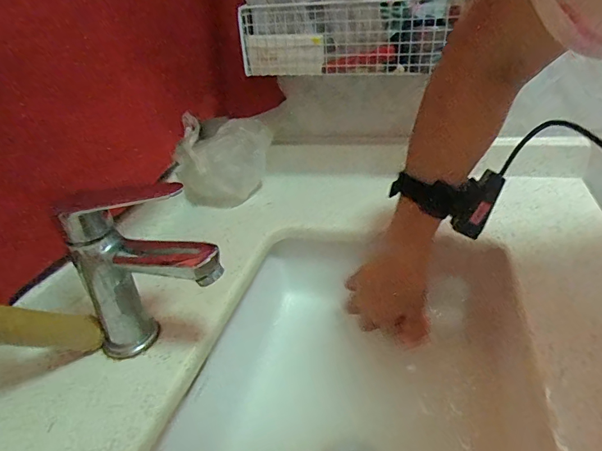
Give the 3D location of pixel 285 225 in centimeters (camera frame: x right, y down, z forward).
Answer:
(-2.2, 0.0, 58.0)

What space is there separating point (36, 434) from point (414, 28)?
55.2cm

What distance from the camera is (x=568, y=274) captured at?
1.439ft

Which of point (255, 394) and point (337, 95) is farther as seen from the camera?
point (337, 95)

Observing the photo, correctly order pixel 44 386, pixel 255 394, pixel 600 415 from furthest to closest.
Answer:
1. pixel 255 394
2. pixel 44 386
3. pixel 600 415

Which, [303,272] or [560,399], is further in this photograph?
[303,272]

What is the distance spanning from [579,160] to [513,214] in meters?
0.17

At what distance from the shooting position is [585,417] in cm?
30.2

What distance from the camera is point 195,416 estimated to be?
1.472 feet

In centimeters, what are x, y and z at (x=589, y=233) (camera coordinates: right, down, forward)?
(34.7, 1.0, 49.7)

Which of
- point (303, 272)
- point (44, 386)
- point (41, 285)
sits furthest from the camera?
point (303, 272)

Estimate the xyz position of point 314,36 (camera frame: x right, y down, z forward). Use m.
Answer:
(0.017, -0.235, 0.516)

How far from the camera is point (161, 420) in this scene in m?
0.34

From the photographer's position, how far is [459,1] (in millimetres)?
459

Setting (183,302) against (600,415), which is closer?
(600,415)

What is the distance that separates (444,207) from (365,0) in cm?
25.7

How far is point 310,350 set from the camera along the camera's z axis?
0.55m

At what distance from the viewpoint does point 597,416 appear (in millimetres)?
303

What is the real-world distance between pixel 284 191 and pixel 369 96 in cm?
20.1

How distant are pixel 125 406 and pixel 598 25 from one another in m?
0.42

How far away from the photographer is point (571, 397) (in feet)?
1.04

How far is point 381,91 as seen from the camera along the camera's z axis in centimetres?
65.3

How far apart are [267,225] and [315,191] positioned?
114 mm
